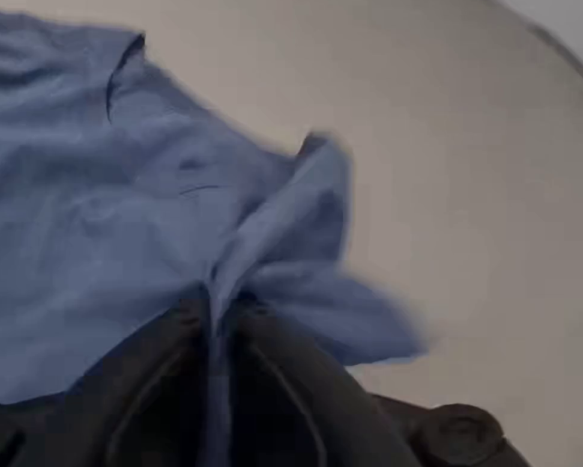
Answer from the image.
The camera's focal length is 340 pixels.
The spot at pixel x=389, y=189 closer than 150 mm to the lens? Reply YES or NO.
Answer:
NO.
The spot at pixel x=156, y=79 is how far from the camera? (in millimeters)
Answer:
226 mm.
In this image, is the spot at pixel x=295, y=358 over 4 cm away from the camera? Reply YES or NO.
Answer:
YES.
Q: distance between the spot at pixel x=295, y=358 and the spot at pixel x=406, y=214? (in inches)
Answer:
8.1 in.
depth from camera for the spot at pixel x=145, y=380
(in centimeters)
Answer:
7.0 cm.
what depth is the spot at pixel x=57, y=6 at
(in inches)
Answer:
9.3 in.
